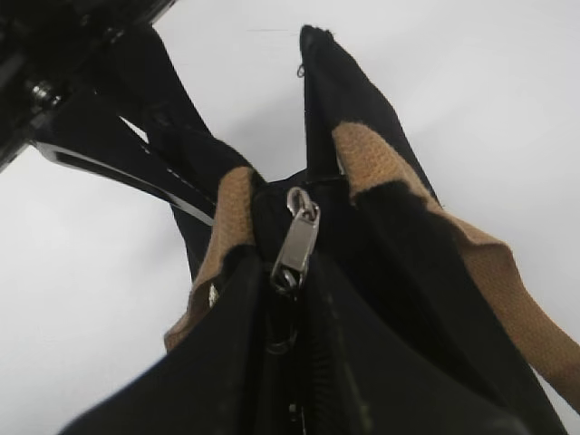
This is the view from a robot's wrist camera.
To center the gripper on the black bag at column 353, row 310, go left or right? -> right
